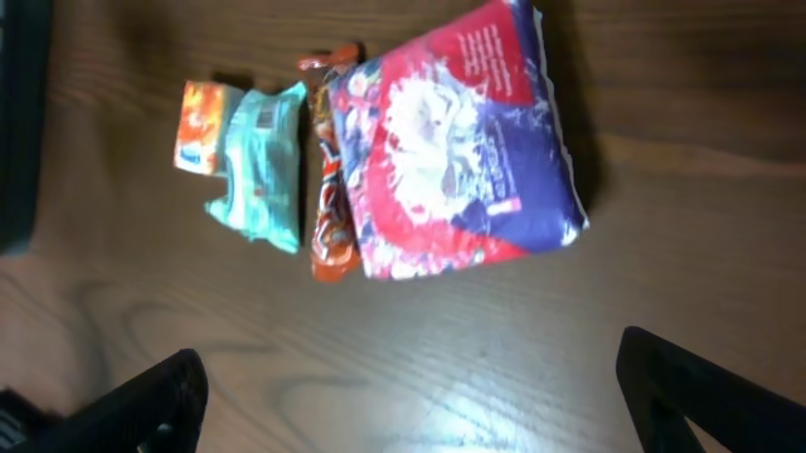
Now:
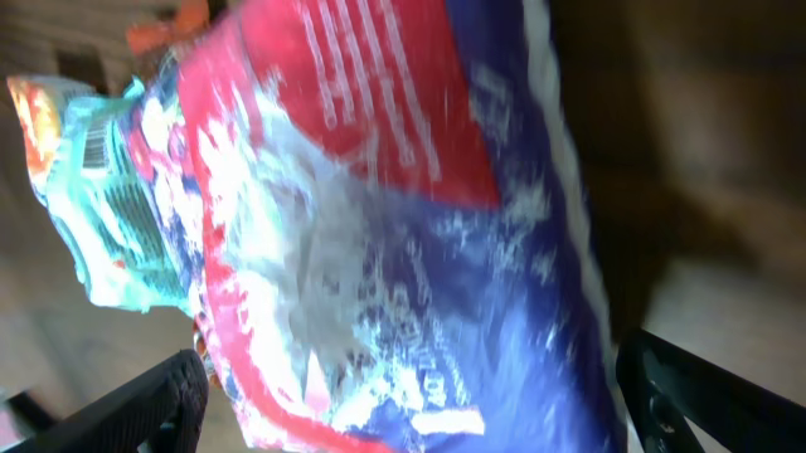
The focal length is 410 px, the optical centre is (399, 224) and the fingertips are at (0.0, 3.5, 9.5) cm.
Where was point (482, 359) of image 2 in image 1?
[523, 169]
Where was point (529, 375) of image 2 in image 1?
[542, 173]
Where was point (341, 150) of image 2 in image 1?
[472, 84]
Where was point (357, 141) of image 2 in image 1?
[479, 81]
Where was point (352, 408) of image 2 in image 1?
[457, 205]
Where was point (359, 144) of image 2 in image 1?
[480, 82]
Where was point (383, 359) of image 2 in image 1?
[478, 175]
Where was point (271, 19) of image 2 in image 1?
[443, 38]
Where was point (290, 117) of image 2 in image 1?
[450, 73]
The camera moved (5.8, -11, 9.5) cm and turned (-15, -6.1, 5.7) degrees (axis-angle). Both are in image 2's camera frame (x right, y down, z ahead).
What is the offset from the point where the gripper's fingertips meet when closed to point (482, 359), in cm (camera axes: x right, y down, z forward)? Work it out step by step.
In image 1: (523, 169)
Lens distortion: small
With the camera's turn undone = (523, 169) rotated by (15, 6.1, -5.7) degrees = (572, 32)
Parallax in y = 32 - 359 = -327 px
Pixels from centre = 32 - 224 = -192 px
Depth = (focal length * move down - pixels from centre * move ahead) / parallax = (410 * (-11) - (-192) * 9.5) / (-327) = (-4510 - (-1824)) / (-327) = -2686 / (-327) = 8.2 cm
Right of the camera = (x - centre x) * depth / focal length = (482 - 399) * 8.2 / 410 = 1.7 cm
Down from the camera = (y - centre y) * depth / focal length = (359 - 224) * 8.2 / 410 = 2.7 cm
From the fingertips = (right, down, depth) - fingertips = (1.7, 2.7, 8.2) - (0.0, 3.5, 9.5) = (1.7, -0.8, -1.3) cm
Between the fingers? maybe
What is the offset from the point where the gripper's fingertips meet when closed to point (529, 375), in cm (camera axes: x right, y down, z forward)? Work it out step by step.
In image 1: (542, 173)
Lens distortion: small
With the camera's turn undone = (542, 173) rotated by (15, 6.1, -5.7) degrees = (594, 34)
Parallax in y = 34 - 375 = -341 px
Pixels from centre = 34 - 224 = -190 px
Depth = (focal length * move down - pixels from centre * move ahead) / parallax = (410 * (-11) - (-190) * 9.5) / (-341) = (-4510 - (-1805)) / (-341) = -2705 / (-341) = 7.9 cm
Right of the camera = (x - centre x) * depth / focal length = (529 - 399) * 7.9 / 410 = 2.5 cm
Down from the camera = (y - centre y) * depth / focal length = (375 - 224) * 7.9 / 410 = 2.9 cm
From the fingertips = (right, down, depth) - fingertips = (2.5, 2.9, 7.9) - (0.0, 3.5, 9.5) = (2.5, -0.6, -1.6) cm
Between the fingers? maybe
